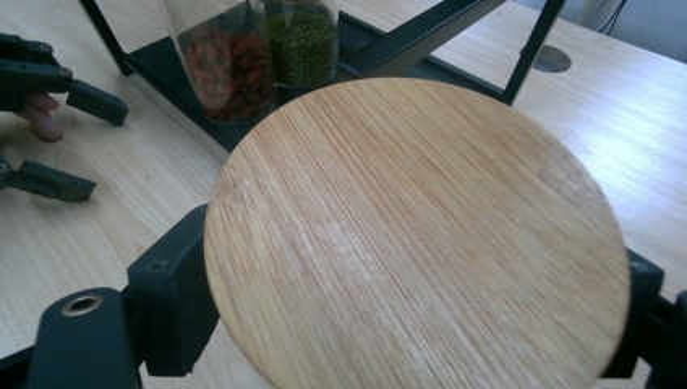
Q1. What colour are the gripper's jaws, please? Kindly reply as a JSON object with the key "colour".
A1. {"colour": "black"}

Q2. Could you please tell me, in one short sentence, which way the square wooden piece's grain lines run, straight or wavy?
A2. The wooden piece is actually round rather than square, and its grain lines run straight.

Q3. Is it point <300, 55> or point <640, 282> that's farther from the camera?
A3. Point <300, 55>.

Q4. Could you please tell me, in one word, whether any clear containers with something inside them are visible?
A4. Yes

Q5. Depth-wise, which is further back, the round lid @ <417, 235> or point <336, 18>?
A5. Point <336, 18>.

